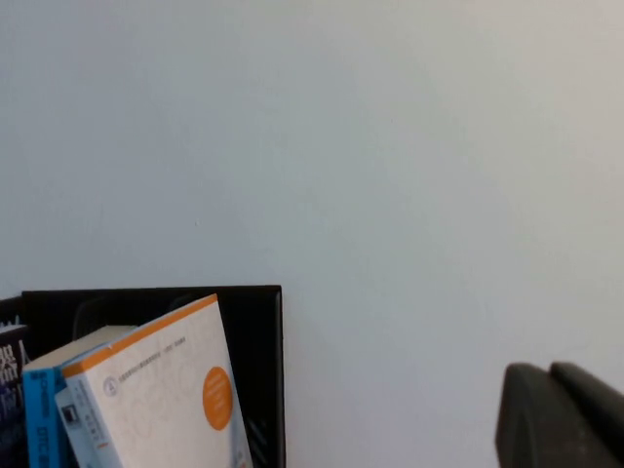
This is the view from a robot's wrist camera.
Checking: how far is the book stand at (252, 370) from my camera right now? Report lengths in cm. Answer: About 56.8 cm
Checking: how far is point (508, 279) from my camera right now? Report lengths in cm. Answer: About 57.0 cm
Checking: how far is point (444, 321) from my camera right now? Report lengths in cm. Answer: About 57.8 cm
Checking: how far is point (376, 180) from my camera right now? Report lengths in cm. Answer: About 57.7 cm
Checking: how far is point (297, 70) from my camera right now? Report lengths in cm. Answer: About 58.0 cm
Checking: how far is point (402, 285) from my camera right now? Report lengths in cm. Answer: About 58.0 cm
